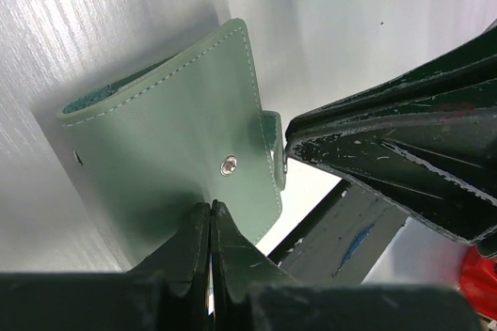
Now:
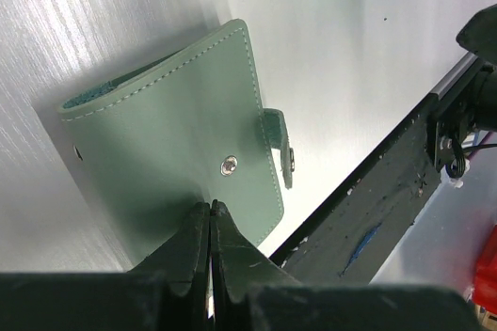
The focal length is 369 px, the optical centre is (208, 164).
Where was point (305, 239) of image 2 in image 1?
[300, 240]
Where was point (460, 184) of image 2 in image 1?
hidden
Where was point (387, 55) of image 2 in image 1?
[382, 59]
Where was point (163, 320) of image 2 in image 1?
on the gripper
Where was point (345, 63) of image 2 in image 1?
[343, 66]
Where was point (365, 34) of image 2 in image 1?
[362, 38]
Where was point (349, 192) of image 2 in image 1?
[343, 194]
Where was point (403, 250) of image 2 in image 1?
[393, 251]
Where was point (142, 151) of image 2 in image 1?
[145, 154]
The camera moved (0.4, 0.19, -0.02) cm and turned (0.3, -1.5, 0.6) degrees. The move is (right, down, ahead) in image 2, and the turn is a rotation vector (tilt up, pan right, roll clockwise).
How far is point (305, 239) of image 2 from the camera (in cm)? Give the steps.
In image 1: (300, 240)
Lens distortion: small
Without the rotation = (300, 240) rotated by (-0.3, 1.5, -0.6) degrees = (311, 242)
Disparity in x = 311 − 305 = 6 px, too small to triangulate
Depth by eye ≈ 24.2 cm
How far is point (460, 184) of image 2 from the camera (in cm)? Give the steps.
In image 1: hidden, so can't triangulate
Depth by eye ≈ 45.5 cm
